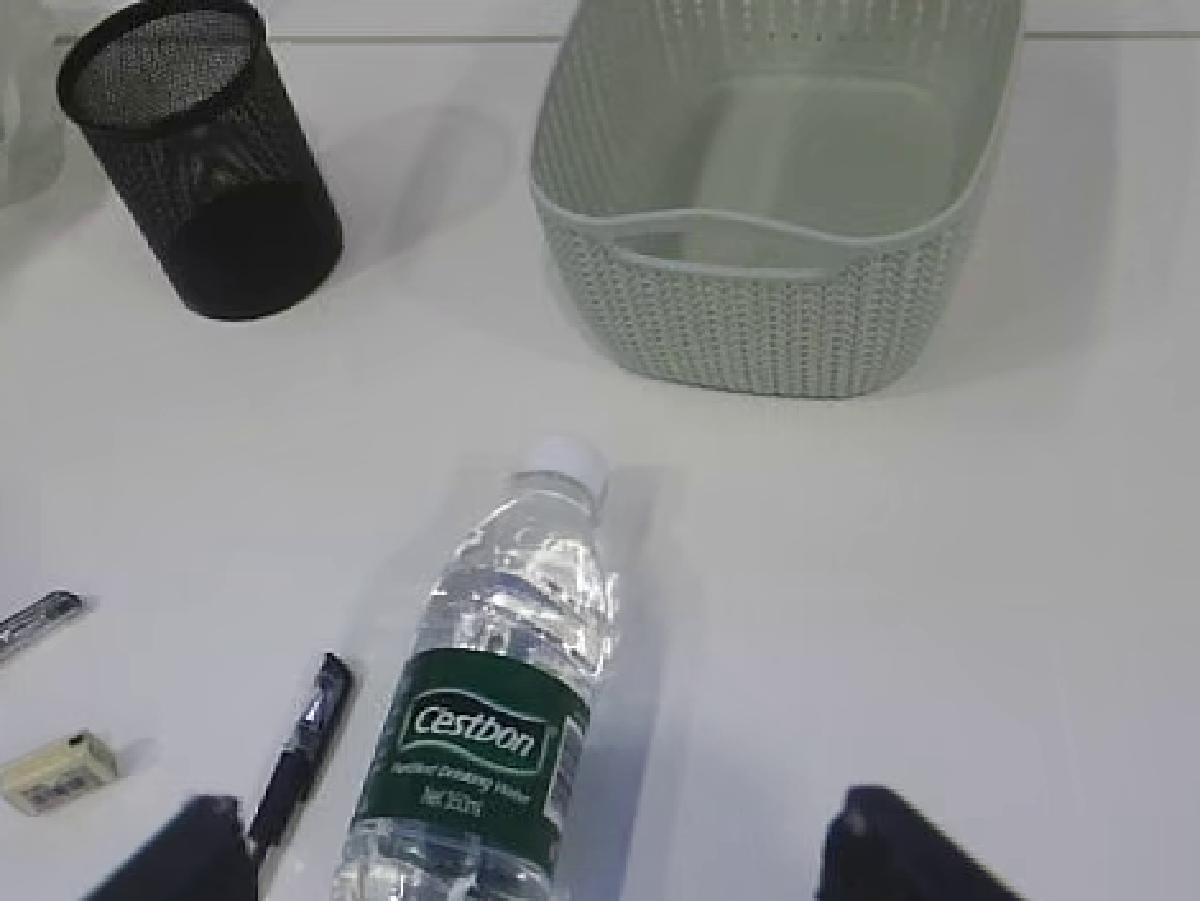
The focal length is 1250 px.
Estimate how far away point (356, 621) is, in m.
0.449
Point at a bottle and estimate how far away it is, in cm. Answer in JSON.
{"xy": [442, 886], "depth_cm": 33.6}
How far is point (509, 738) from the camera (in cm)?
35.2
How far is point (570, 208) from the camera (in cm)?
46.1
